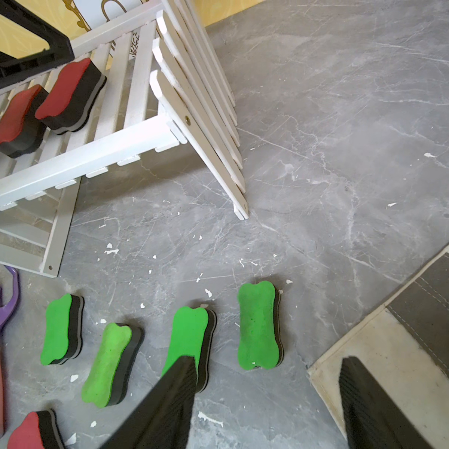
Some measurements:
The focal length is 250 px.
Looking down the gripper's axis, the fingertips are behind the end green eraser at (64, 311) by 163 mm.
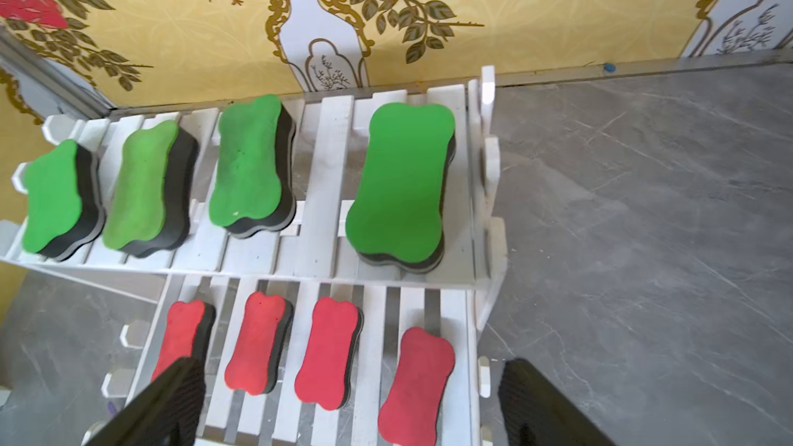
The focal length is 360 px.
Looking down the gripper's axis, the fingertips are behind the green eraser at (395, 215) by 63 mm.
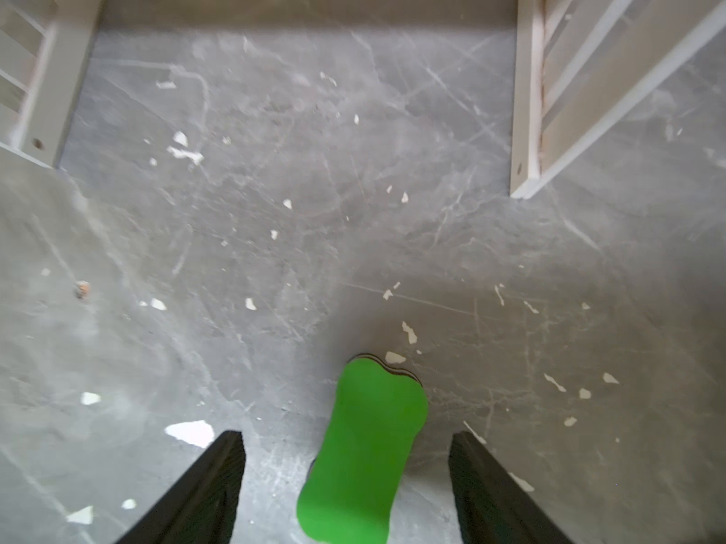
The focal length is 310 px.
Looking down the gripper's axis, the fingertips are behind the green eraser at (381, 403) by 32 mm.
